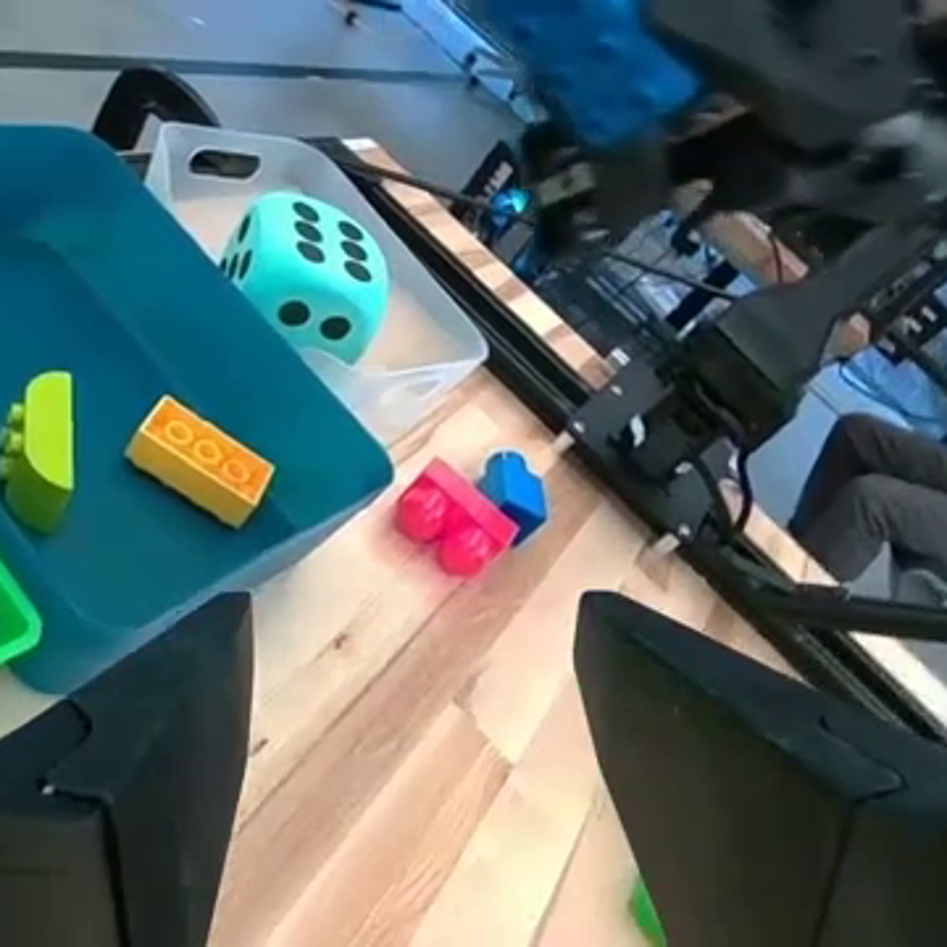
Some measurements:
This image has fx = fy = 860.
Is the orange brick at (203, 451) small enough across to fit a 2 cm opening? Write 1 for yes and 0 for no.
0
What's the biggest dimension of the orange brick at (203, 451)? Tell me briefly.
6.7 cm or so.
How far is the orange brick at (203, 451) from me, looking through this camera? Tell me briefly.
I'd say 40.7 cm.
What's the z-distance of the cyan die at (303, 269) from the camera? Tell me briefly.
Estimated at 44.4 cm.
